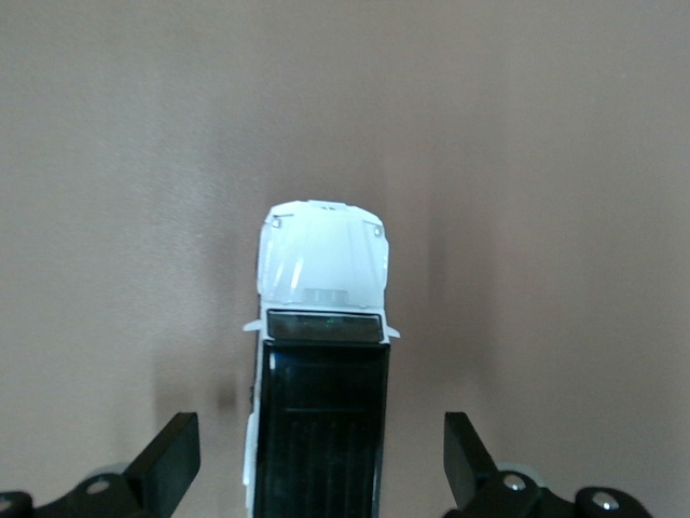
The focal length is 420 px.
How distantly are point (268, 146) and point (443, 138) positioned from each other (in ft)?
0.263

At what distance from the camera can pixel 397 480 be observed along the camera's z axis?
0.190 metres

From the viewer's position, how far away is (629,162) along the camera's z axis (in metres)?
0.210

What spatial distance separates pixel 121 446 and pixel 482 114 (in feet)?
0.709

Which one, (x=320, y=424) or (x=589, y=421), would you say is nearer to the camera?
(x=320, y=424)

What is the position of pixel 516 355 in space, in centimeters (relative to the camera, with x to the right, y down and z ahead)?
(8.1, 4.4, 20.0)

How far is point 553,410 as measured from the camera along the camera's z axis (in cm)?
20.3

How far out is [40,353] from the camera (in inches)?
6.53

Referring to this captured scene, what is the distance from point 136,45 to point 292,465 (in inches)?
6.92

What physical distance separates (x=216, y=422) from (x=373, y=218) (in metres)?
0.109

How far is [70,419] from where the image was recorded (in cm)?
16.8

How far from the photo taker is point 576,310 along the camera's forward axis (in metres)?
0.205

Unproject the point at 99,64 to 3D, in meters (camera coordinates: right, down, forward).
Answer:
(-0.102, -0.082, 0.170)

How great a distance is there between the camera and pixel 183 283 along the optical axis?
175 millimetres

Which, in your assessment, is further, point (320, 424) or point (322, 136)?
point (322, 136)

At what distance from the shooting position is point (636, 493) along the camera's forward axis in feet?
0.687

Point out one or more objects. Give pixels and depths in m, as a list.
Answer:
- jeep (320, 356): 0.140 m

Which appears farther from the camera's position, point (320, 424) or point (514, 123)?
point (514, 123)
